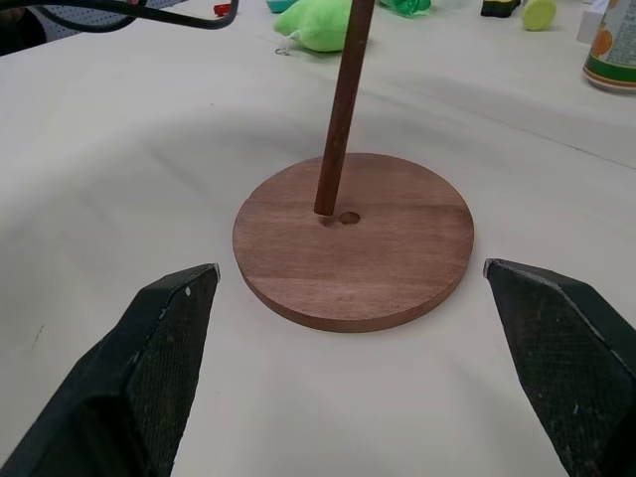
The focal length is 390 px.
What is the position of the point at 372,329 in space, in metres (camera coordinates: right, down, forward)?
(0.028, 0.045, 0.192)

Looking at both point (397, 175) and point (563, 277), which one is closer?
point (563, 277)

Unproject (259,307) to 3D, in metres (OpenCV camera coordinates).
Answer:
(-0.029, 0.037, 0.209)

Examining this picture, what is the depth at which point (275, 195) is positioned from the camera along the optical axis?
25.6 cm

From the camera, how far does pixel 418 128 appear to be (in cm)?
32.1

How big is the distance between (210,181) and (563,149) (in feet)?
0.864

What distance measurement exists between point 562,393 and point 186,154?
0.310 metres

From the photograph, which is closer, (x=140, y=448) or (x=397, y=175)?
(x=140, y=448)

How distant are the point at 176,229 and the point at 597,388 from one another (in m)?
0.240

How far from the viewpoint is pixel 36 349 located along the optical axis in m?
0.202

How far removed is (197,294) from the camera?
8.7 cm

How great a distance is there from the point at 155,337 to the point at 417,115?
1.046 ft

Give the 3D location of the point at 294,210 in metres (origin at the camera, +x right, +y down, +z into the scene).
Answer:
(-0.012, -0.017, 0.245)

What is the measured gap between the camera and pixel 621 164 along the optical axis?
0.272m

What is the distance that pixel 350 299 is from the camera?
196 mm

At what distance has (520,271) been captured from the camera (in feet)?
0.287

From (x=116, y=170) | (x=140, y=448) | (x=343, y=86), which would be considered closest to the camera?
(x=140, y=448)

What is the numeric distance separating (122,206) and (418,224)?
207 mm

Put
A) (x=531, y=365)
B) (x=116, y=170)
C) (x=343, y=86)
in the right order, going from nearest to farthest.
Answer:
(x=531, y=365)
(x=343, y=86)
(x=116, y=170)

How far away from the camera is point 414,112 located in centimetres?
34.1

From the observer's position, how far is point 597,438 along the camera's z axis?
62 millimetres

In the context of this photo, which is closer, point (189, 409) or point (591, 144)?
point (189, 409)

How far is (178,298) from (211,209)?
202 millimetres
